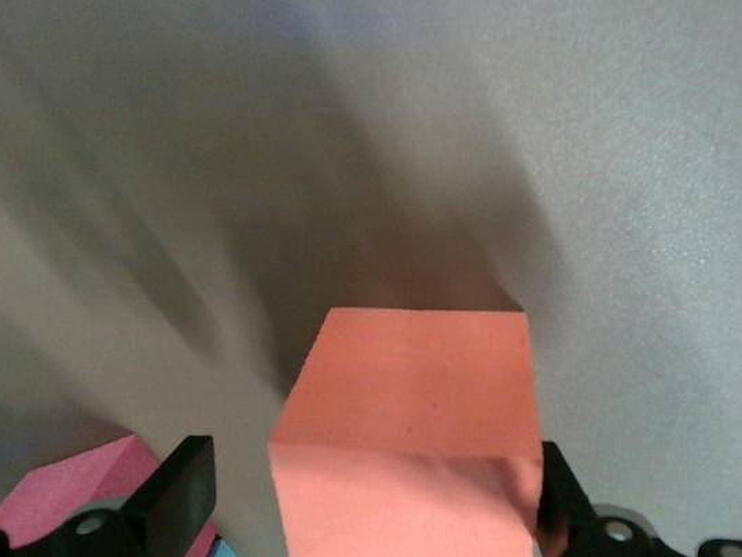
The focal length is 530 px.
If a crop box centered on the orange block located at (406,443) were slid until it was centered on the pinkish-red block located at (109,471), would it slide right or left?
left
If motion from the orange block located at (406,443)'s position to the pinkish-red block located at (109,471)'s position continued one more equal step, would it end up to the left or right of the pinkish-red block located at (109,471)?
left
